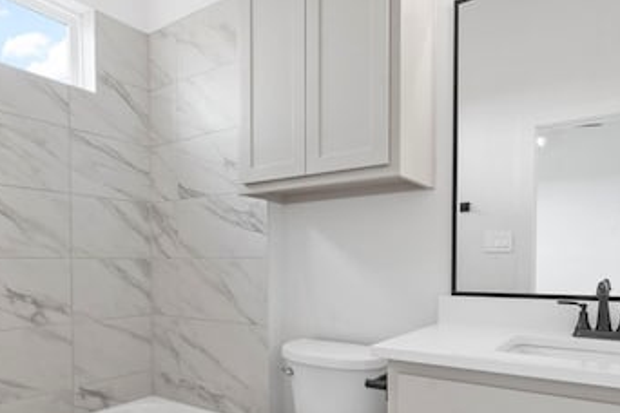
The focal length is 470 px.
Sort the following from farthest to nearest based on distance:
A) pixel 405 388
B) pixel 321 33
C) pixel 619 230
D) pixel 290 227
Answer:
pixel 290 227 > pixel 321 33 > pixel 619 230 > pixel 405 388

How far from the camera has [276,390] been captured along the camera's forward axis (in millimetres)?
1965

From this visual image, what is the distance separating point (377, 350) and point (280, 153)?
859mm

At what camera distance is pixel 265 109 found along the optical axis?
5.86ft

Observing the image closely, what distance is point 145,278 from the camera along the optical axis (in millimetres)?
2398

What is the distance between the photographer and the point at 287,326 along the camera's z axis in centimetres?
202

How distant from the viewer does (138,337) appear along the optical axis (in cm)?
232

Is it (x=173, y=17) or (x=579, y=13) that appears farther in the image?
(x=173, y=17)

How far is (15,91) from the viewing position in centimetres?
201

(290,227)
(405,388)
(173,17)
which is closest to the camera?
(405,388)

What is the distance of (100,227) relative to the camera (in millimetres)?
2240

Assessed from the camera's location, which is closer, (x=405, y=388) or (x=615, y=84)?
(x=405, y=388)

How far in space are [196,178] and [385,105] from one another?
1.11 m

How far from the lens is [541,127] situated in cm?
155

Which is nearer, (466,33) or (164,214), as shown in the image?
(466,33)

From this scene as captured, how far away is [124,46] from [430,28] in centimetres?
155

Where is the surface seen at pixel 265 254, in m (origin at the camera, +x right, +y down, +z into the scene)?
(-0.19, 0.22, 2.00)

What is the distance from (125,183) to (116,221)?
0.66 ft

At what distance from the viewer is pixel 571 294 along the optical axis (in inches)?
54.9

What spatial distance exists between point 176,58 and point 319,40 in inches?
42.1

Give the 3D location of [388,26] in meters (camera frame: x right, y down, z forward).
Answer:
(0.24, -0.54, 1.52)

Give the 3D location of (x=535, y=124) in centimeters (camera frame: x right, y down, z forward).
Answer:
(73, -25, 156)

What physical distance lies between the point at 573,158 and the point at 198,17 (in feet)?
5.87
